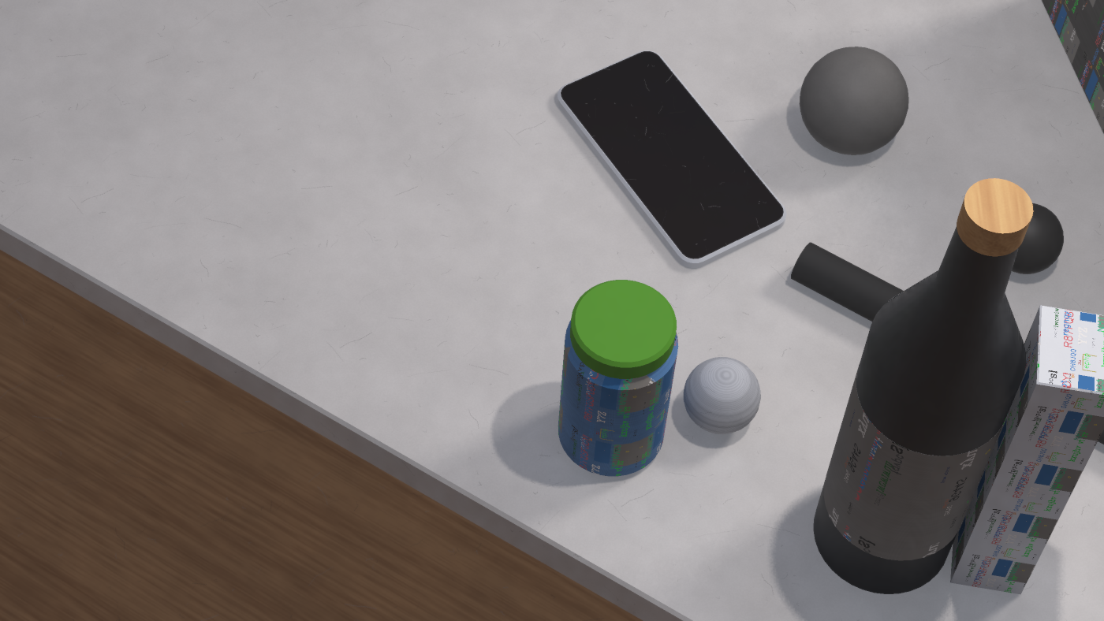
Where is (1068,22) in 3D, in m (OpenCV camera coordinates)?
(0.333, -0.186, 1.344)

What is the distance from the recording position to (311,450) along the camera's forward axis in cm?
197.7

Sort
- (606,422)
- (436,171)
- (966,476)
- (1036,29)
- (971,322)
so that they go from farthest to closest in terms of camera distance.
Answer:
(1036,29)
(436,171)
(606,422)
(966,476)
(971,322)

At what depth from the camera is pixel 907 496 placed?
1.042 meters

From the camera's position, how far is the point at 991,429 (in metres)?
1.001

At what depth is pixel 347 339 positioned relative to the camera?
1210 millimetres

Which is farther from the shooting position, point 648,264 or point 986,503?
point 648,264

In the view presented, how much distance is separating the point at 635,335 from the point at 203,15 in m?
0.431

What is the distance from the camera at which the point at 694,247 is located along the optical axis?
1246 millimetres

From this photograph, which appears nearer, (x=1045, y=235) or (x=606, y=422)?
(x=606, y=422)

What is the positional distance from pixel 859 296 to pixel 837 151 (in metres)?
0.111

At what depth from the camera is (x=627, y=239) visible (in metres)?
1.258

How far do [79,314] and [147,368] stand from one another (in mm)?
96

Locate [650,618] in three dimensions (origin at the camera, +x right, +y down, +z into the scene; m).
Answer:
(0.054, 0.169, 1.140)

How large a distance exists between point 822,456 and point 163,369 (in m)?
0.997

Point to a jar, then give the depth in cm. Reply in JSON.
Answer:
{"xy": [617, 377], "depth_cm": 107.8}

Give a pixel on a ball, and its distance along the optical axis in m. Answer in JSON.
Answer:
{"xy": [854, 101], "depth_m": 1.250}

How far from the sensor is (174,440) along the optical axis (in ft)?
6.490

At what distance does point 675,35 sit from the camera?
4.434 ft
